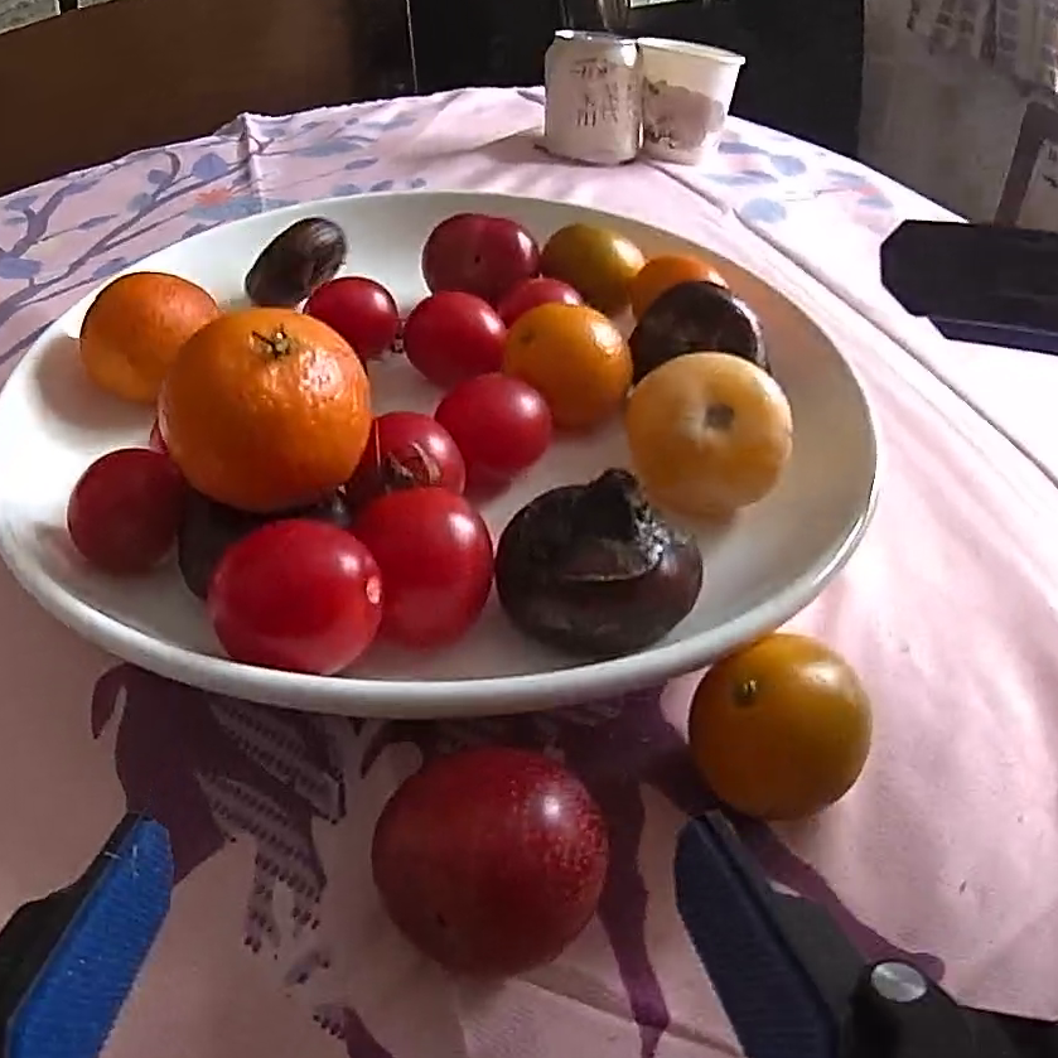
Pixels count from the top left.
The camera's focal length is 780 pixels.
Would nudging the red plum rightward in the camera's view give it more room from the yellow-orange fruit located at column 781, row 725? No
In a swap of the yellow-orange fruit located at column 781, row 725 and the red plum, is the yellow-orange fruit located at column 781, row 725's trip across the image toward the left or right? Left
To push the white plate located at column 831, row 540 off the farther of the photo's left and right edges, which side of it do I poke, right or left? Right
